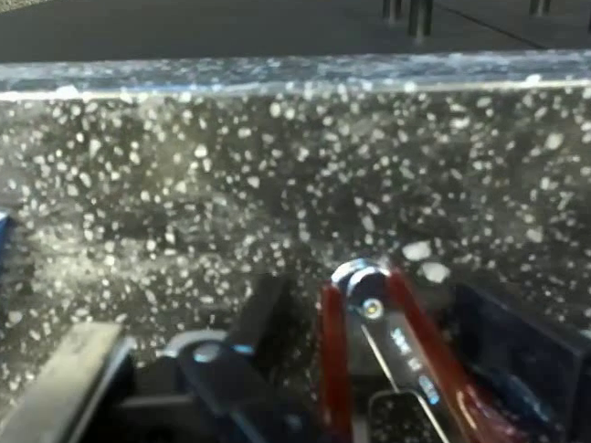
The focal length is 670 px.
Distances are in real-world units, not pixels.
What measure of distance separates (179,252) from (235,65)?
1.89 inches

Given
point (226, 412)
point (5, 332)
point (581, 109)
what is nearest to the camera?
point (226, 412)

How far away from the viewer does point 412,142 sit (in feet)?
0.49

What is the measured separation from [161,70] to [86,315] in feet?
0.21

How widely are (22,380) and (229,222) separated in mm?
71

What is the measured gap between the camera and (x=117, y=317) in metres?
0.17

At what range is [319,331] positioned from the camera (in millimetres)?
165

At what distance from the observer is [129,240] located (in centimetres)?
16.0

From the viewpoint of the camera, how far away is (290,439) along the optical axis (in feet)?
0.30

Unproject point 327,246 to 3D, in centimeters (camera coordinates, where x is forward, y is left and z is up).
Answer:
(15.8, -0.7, -0.6)

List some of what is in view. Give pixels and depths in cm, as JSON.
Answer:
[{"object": "staple creeper", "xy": [412, 358], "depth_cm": 15.1}]

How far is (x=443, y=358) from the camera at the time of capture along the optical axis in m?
0.15

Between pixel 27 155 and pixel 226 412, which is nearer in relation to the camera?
pixel 226 412

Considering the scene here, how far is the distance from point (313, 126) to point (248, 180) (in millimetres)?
19

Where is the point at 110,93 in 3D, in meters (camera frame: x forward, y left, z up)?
(0.148, 0.041, 0.028)

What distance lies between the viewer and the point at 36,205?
0.16 m

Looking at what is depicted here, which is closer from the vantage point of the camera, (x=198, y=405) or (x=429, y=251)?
(x=198, y=405)

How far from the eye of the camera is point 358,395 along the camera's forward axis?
0.16m
